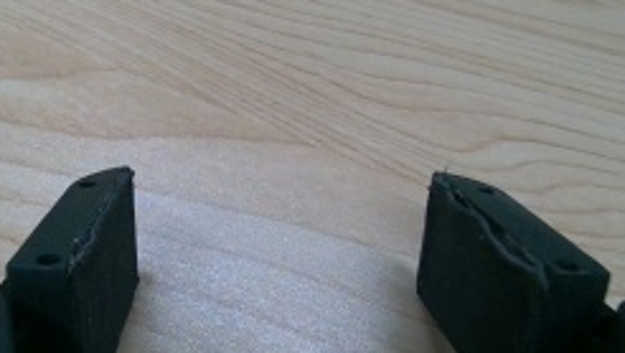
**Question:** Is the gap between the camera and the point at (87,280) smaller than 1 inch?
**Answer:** No.

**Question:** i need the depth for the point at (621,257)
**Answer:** 5 inches.

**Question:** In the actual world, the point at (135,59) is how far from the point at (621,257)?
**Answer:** 5 inches.

